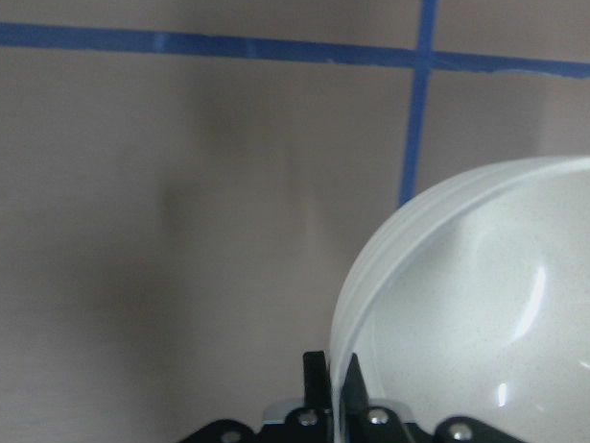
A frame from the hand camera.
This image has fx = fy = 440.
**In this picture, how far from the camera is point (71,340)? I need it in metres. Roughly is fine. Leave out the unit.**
0.23

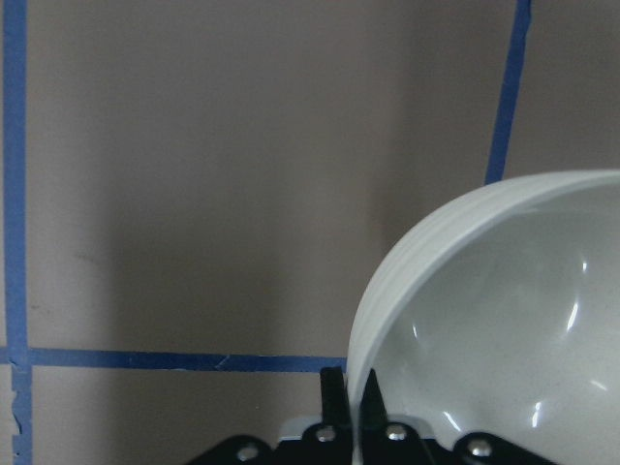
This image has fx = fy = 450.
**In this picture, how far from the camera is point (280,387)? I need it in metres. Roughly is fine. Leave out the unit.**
0.24

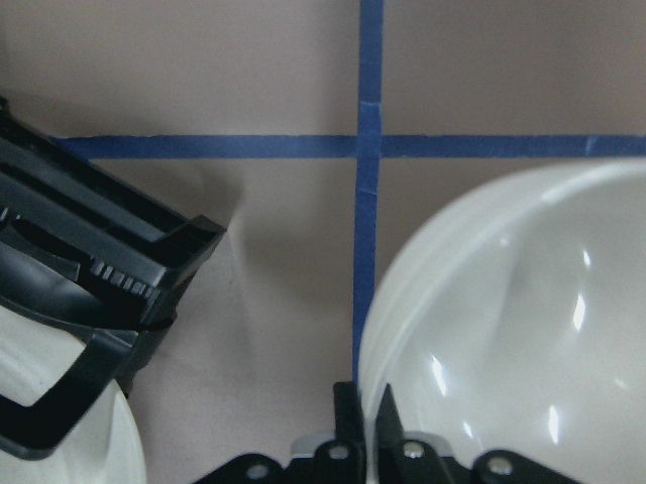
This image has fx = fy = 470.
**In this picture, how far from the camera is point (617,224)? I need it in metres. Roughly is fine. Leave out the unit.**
0.18

